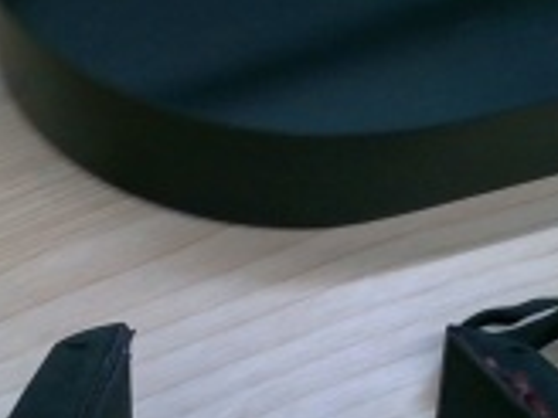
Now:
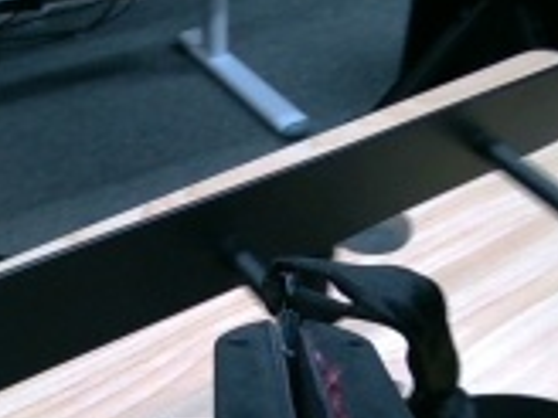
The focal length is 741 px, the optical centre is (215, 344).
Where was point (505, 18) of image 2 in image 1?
out of view
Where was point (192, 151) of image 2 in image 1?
out of view
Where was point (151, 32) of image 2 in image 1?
out of view
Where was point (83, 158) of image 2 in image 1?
out of view
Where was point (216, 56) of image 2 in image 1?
out of view
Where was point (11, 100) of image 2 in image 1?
out of view
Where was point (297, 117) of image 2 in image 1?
out of view
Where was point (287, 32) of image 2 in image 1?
out of view
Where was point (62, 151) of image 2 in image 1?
out of view
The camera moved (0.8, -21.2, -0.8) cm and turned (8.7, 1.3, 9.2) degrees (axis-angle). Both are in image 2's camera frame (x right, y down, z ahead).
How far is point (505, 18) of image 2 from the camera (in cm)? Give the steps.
In image 1: out of view, so can't triangulate
Estimated depth ≈ 119.6 cm
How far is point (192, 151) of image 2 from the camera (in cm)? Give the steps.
In image 1: out of view, so can't triangulate
Estimated depth ≈ 151.6 cm
